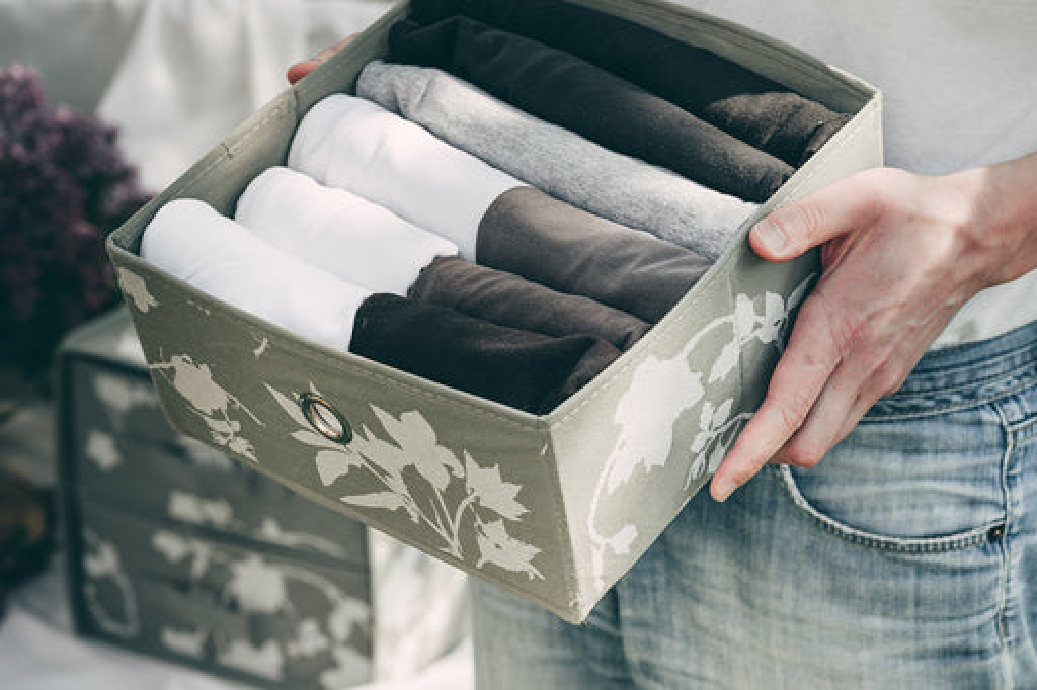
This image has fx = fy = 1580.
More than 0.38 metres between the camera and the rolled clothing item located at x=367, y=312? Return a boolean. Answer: true
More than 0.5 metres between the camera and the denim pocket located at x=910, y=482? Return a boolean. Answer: true
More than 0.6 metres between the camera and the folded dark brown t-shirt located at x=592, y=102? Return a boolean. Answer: true
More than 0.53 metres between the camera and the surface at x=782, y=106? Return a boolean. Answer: true
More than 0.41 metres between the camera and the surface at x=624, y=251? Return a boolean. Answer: true
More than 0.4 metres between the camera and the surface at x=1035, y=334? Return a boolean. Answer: true
